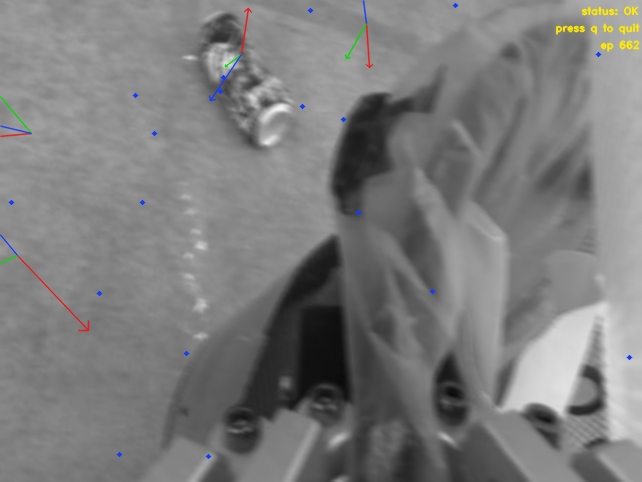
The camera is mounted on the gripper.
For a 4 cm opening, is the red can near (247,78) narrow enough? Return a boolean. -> false
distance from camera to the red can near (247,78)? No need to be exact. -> 53 cm
